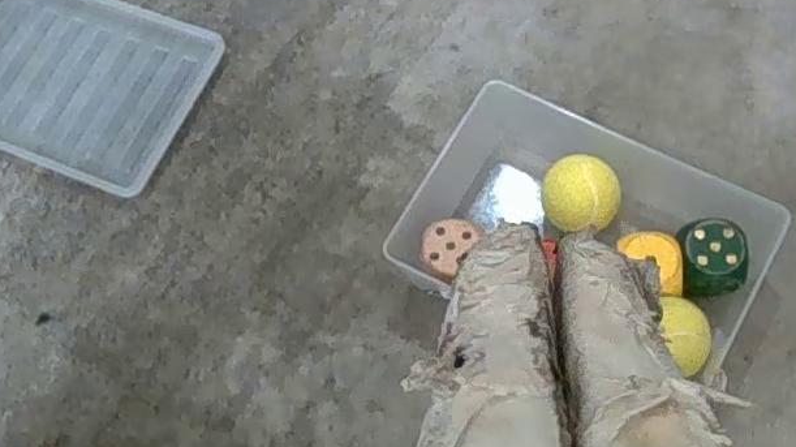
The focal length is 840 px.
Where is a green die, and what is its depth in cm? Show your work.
Pixel: (713, 240)
Edges: (709, 219), (719, 293)
Size in the image = √((719 - 709)² + (293 - 219)²) = 75 px
Real size ≈ 5.7 cm
Distance = focal length · real size / size in the image = 840 · 5.7 / 75 = 63.8 cm
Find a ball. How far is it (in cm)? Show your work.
Pixel: (580, 181)
Edges: (542, 196), (618, 189)
Size in the image = √((618 - 542)² + (196 - 189)²) = 76 px
Real size ≈ 6.2 cm
Distance = focal length · real size / size in the image = 840 · 6.2 / 76 = 68.5 cm
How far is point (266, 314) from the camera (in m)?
0.714
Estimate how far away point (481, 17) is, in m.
0.794
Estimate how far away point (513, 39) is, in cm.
78.4
